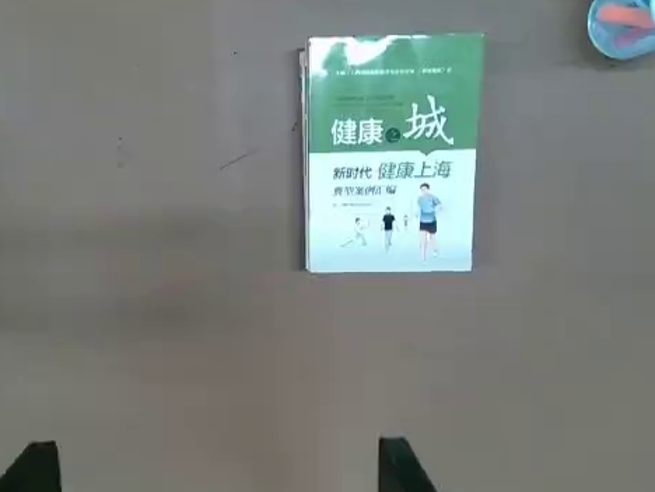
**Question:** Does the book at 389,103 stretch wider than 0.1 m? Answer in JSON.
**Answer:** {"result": true}

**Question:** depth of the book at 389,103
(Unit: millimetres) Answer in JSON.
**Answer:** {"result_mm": 547}

